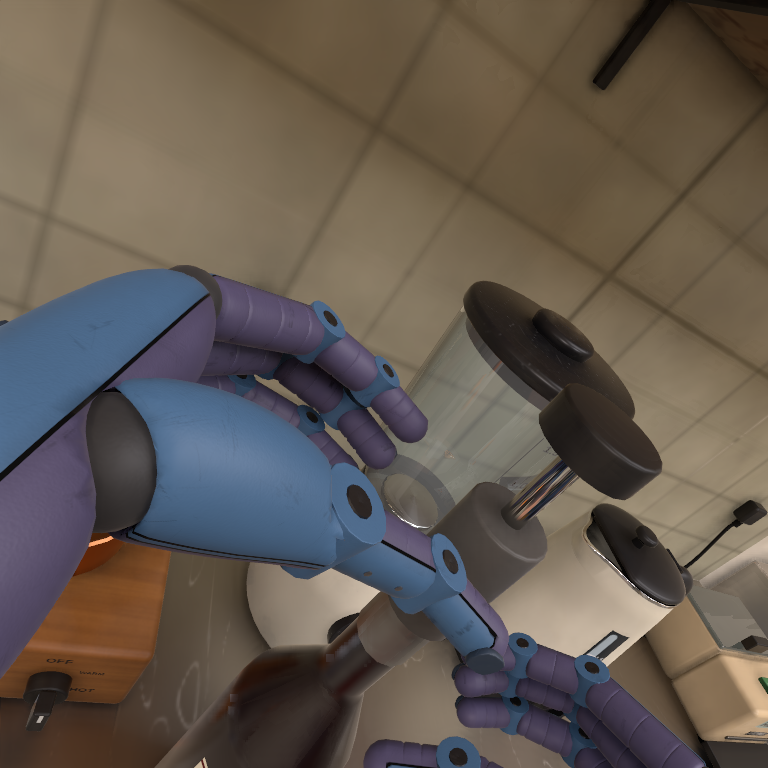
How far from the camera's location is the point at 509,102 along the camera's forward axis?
0.449 metres

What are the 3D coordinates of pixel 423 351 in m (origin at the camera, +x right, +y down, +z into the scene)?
(0.044, -0.036, 0.603)

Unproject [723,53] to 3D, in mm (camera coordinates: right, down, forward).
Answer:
(284, -277, 450)

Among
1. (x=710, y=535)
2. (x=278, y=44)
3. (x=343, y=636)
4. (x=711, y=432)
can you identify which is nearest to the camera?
(x=343, y=636)

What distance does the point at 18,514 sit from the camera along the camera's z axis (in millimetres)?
64

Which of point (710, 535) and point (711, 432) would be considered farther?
point (710, 535)

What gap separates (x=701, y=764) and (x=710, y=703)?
0.670 metres

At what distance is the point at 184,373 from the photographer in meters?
0.107

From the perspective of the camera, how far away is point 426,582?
13.9 centimetres

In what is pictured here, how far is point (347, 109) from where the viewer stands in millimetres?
433

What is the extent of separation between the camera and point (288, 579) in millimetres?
468

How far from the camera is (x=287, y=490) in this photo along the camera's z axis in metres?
0.099

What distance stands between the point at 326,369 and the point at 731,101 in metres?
0.502

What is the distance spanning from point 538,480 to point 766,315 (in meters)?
0.625

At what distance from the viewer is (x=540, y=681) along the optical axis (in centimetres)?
25.2

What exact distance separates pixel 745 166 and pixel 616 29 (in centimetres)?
20.2

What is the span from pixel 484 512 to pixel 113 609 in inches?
11.86

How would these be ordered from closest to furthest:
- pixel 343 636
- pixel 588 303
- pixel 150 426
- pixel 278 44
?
pixel 150 426
pixel 343 636
pixel 278 44
pixel 588 303

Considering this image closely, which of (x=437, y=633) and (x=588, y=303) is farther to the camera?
(x=588, y=303)

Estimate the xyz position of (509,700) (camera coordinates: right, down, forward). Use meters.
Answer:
(0.063, 0.159, 0.270)

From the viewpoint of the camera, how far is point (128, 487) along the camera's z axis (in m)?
0.080

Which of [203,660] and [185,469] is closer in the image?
[185,469]

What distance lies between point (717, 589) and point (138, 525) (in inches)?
51.58
